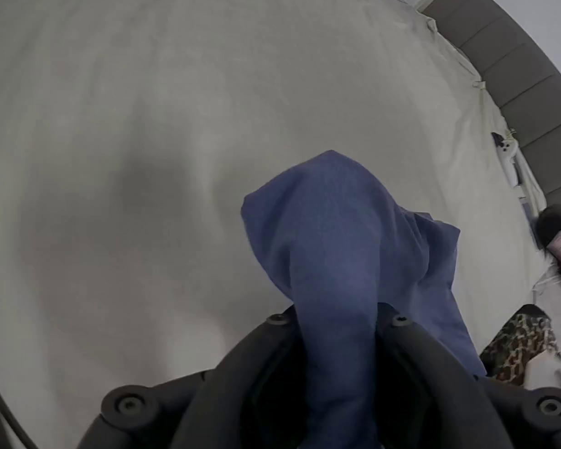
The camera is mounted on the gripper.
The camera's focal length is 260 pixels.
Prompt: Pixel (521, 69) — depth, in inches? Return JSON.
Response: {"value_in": 18}

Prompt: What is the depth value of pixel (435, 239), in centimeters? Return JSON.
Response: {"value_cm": 14}

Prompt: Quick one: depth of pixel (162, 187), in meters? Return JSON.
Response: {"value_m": 0.16}

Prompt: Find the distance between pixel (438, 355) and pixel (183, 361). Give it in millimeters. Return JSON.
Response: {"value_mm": 132}

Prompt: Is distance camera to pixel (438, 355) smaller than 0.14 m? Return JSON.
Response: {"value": true}

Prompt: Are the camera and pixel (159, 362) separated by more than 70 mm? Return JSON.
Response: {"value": true}

